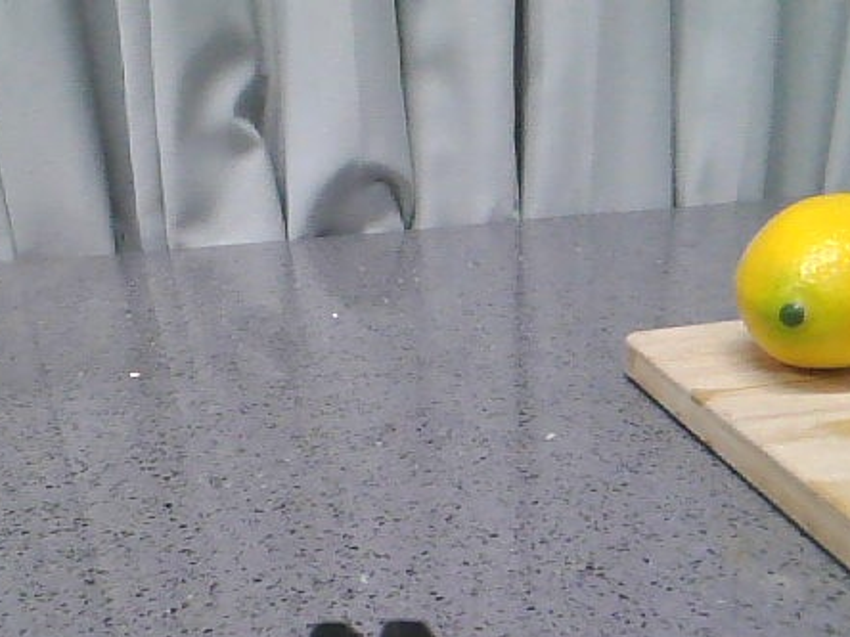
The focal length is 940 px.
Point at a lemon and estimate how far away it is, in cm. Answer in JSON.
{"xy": [839, 276], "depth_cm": 32.8}
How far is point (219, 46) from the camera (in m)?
0.677
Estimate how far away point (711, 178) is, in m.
0.732
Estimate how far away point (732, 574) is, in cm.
27.9
